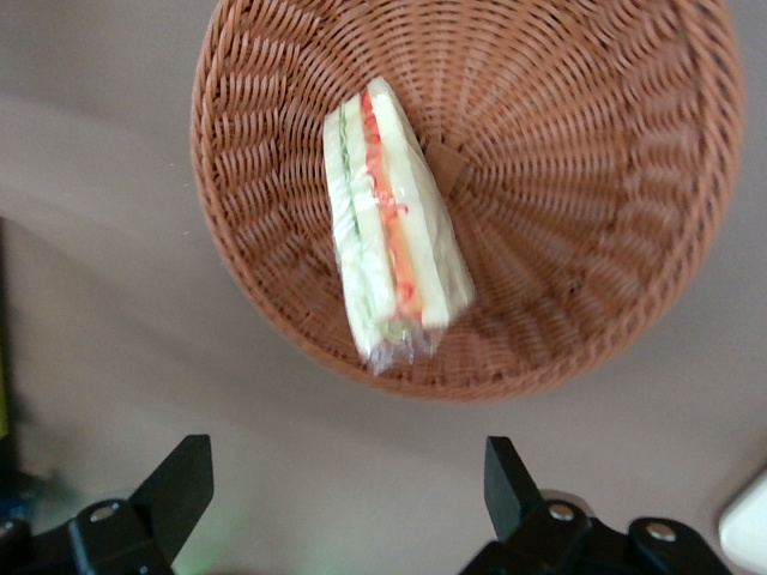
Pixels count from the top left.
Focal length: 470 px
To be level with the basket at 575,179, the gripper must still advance 0.133 m.
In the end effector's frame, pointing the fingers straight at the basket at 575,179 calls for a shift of 0.127 m to the right and 0.101 m up.
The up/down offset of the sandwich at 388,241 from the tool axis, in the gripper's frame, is 0.067 m up.
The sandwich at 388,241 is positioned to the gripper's right.
